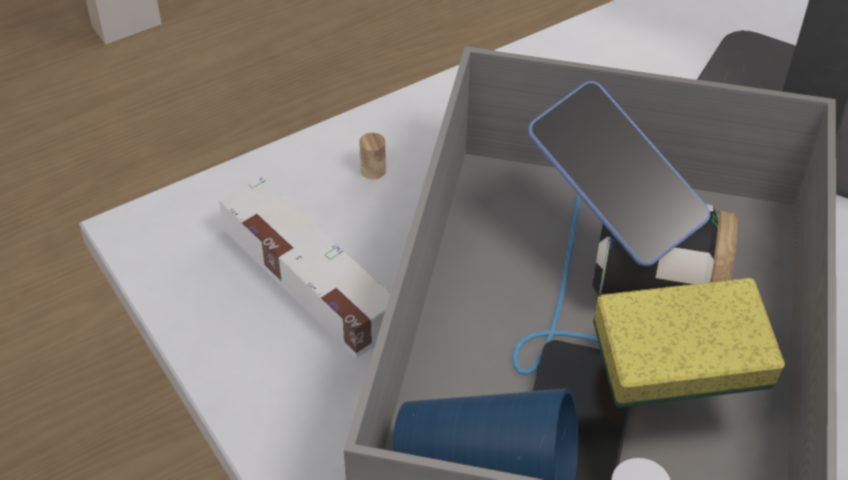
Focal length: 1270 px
How far is the cup at (495, 432) from the sponge at (686, 342)?

14.5 cm.

what is distance of the phone at (619, 173) to the camera

96.7 cm.

what is distance of the cup at (495, 432) to the camera

84.2 cm.

what depth is the sponge at (686, 342) at

86.5 cm.

Tell me the distance from the camera to the cylinder at (372, 155).

109.3 cm.

How far into the scene is the spot at (63, 279), counting from the camera?

209.0 cm.

